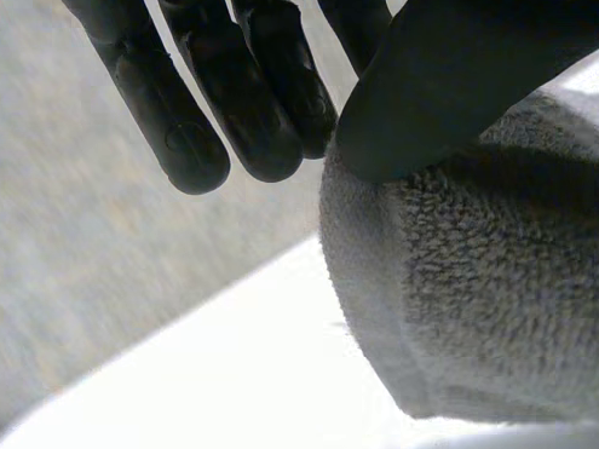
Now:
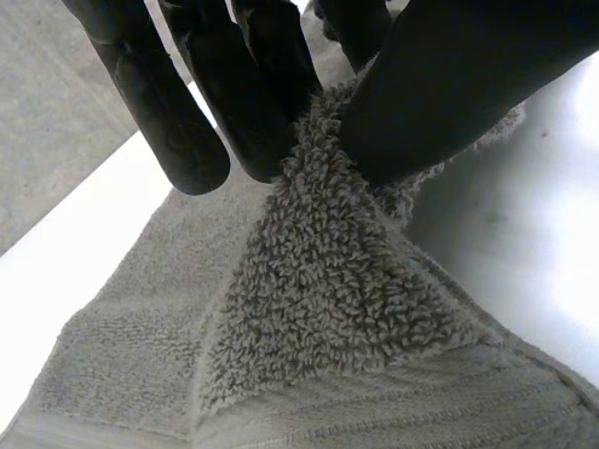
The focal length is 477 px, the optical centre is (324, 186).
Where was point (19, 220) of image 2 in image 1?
[252, 257]
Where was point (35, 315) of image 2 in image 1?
[300, 401]
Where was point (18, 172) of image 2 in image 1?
[266, 206]
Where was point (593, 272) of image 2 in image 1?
out of view
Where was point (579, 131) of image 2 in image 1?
out of view
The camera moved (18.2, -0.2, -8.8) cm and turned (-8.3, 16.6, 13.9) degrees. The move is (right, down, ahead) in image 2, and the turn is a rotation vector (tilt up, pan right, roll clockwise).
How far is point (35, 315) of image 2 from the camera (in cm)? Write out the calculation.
In image 1: (300, 401)
Lens distortion: small
Without the rotation = (300, 401) rotated by (8.3, -16.6, -13.9) degrees = (207, 346)
Shift in x = 207 - 35 = 172 px
Pixels from centre = 207 - 324 = -117 px
Depth = (focal length * move right - pixels from centre * move ahead) / shift = (477 * 18.2 - (-117) * (-8.8)) / 172 = (8681.4 - 1029.6) / 172 = 7651.8 / 172 = 44.5 cm
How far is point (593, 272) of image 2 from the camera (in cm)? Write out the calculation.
In image 1: out of view, so can't triangulate
Depth ~ 22.9 cm
